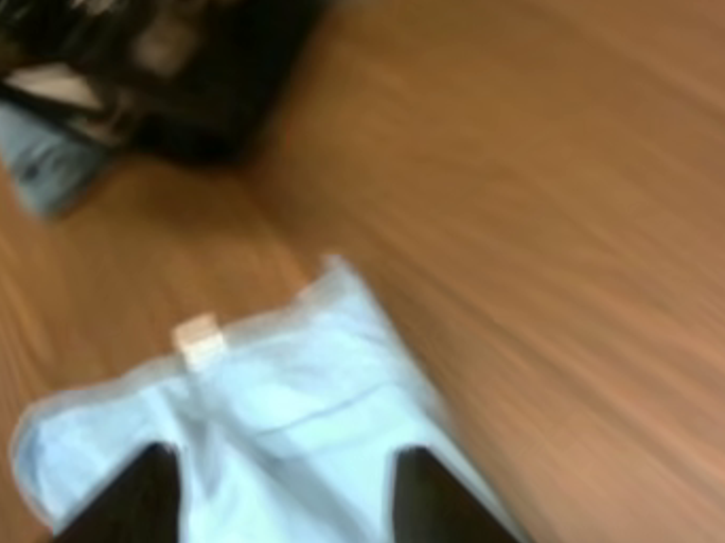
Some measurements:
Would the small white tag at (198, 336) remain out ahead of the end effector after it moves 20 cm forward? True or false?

true

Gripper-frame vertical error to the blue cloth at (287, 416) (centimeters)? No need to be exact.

down 15 cm

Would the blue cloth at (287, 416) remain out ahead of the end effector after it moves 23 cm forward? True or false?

false

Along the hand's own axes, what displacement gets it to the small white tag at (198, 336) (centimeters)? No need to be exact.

left 5 cm, down 15 cm and forward 27 cm

